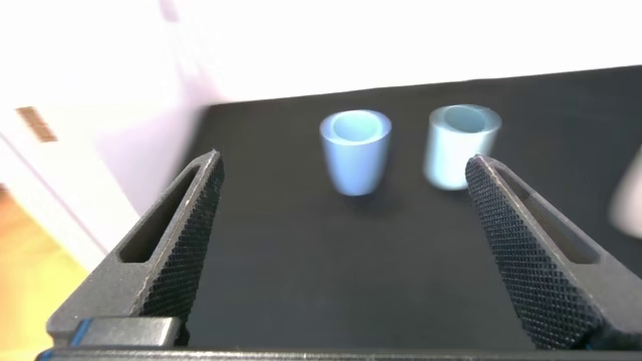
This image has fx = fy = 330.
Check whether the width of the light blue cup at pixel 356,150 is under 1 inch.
No.
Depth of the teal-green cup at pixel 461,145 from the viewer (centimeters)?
39.6 centimeters.
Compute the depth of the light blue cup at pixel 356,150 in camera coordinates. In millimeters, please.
400 millimeters.
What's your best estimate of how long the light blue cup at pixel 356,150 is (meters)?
0.119 meters.
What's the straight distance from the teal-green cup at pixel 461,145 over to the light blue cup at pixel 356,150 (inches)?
5.1 inches.
